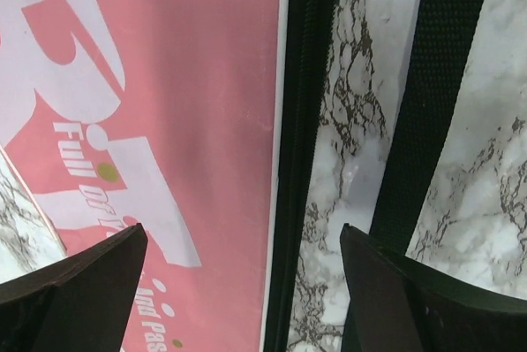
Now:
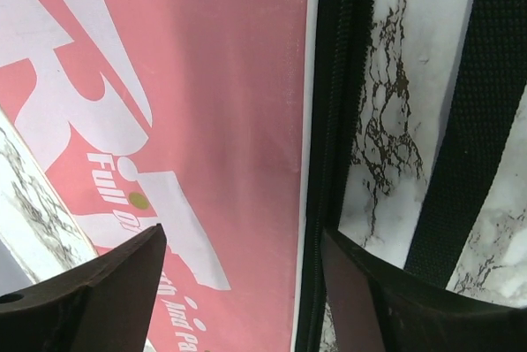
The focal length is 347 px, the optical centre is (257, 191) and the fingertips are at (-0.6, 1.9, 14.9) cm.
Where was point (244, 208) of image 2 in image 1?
[217, 173]
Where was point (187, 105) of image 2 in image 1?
[162, 65]
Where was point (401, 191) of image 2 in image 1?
[366, 151]
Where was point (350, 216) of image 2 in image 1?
[320, 179]
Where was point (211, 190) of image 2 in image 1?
[184, 156]
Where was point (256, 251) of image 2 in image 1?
[228, 220]
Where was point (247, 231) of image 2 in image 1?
[219, 198]
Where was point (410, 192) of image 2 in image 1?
[374, 151]
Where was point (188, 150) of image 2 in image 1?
[162, 113]
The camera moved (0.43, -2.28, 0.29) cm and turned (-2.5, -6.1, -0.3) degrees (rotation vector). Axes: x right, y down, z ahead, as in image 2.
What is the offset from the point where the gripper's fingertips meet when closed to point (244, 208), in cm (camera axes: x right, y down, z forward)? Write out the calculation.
Same point in image 1: (217, 173)
Lens distortion: small
Without the rotation = (217, 173) rotated by (2.5, 6.1, 0.3) degrees = (254, 158)
Parallax in y = 158 - 208 = -50 px
Pixels from centre = 158 - 191 = -33 px
Depth = (focal length * move down - pixels from centre * move ahead) / parallax = (347 * (-2.28) - (-33) * 0.29) / (-50) = (-791.16 - (-9.57)) / (-50) = -781.59 / (-50) = 15.6 cm
Right of the camera = (x - centre x) * depth / focal length = (244 - 257) * 15.6 / 347 = -0.6 cm
Down from the camera = (y - centre y) * depth / focal length = (208 - 191) * 15.6 / 347 = 0.8 cm
From the fingertips = (right, down, depth) - fingertips = (-0.6, 0.8, 15.6) - (-0.6, 1.9, 14.9) = (0.0, -1.1, 0.7) cm
Between the fingers? maybe
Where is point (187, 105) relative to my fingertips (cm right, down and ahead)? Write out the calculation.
Same point in image 1: (162, 65)
Lens distortion: small
Without the rotation = (162, 65) rotated by (2.5, 6.1, 0.3) degrees = (200, 50)
Parallax in y = 50 - 105 = -55 px
Pixels from centre = 50 - 191 = -141 px
Depth = (focal length * move down - pixels from centre * move ahead) / parallax = (347 * (-2.28) - (-141) * 0.29) / (-55) = (-791.16 - (-40.89)) / (-55) = -750.27 / (-55) = 13.6 cm
Right of the camera = (x - centre x) * depth / focal length = (187 - 257) * 13.6 / 347 = -2.7 cm
Down from the camera = (y - centre y) * depth / focal length = (105 - 191) * 13.6 / 347 = -3.4 cm
From the fingertips = (right, down, depth) - fingertips = (-2.7, -3.4, 13.6) - (-0.6, 1.9, 14.9) = (-2.1, -5.3, -1.3) cm
Between the fingers? no
